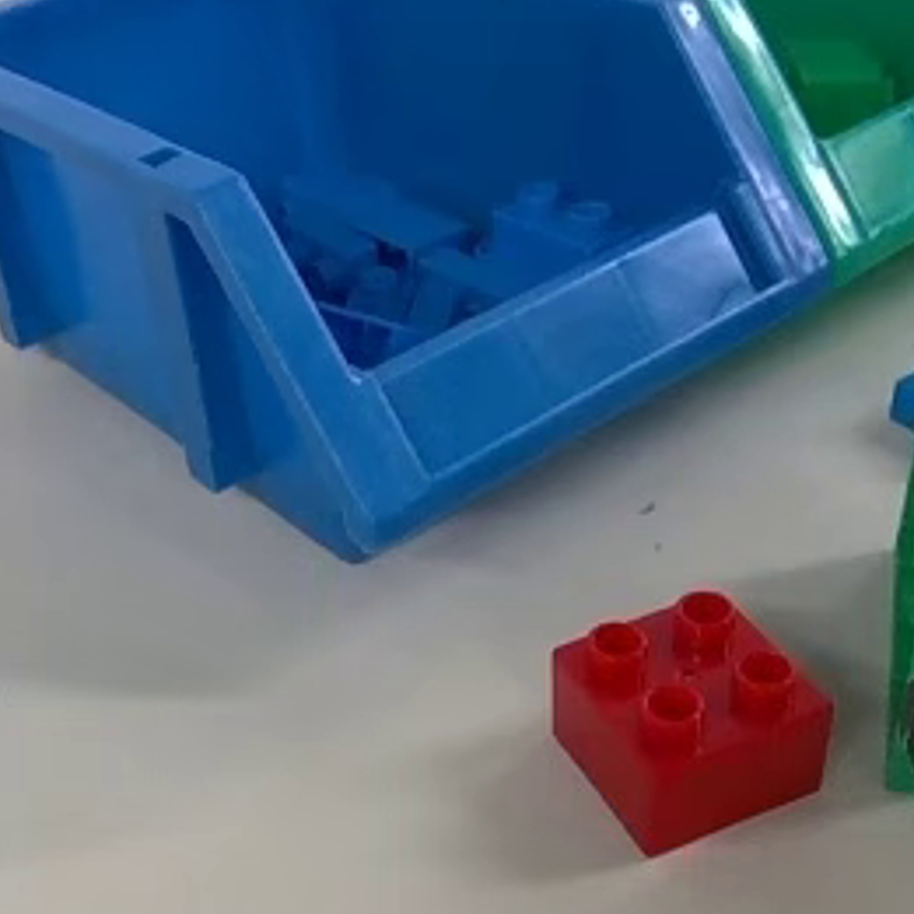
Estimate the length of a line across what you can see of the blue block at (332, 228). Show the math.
Real size ≈ 17.8 cm
Endpoints: (9, 335), (745, 94)
Size in pixels = √((745 − 9)² + (335 − 94)²) = 774 px
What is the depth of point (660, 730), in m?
0.196
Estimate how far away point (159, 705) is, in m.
0.249
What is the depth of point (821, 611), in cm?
24.2
